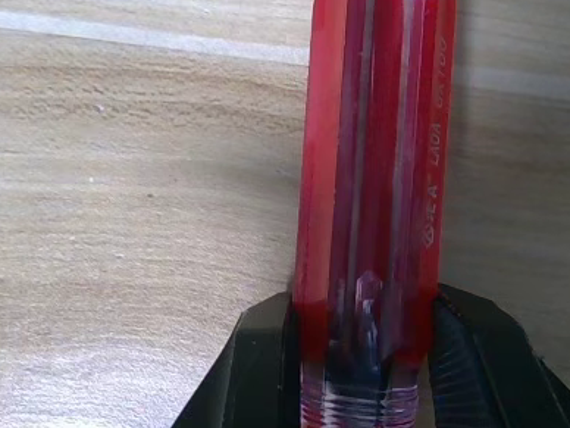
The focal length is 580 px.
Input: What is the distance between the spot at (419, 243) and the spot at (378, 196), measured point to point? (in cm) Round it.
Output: Roughly 1 centimetre in a straight line.
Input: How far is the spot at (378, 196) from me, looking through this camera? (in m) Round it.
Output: Its depth is about 0.09 metres.
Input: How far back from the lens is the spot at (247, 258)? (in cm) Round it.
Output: Estimated at 11 centimetres.
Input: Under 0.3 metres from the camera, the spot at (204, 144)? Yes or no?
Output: Yes.
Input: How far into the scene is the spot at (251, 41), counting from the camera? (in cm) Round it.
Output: Estimated at 11 centimetres.
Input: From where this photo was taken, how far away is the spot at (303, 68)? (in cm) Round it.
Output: 11 centimetres, roughly.
